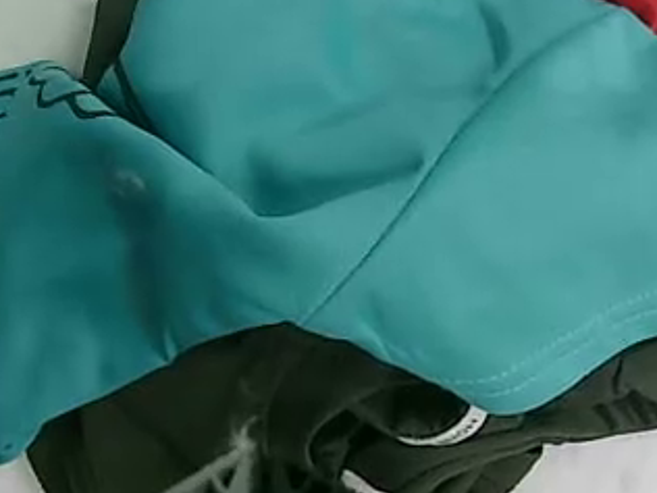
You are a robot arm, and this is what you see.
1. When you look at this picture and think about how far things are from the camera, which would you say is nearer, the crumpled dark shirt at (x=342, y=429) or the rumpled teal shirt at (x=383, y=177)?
The rumpled teal shirt
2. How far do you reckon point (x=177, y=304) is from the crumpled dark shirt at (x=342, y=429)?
6.3 cm
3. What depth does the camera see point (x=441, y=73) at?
24.8 cm
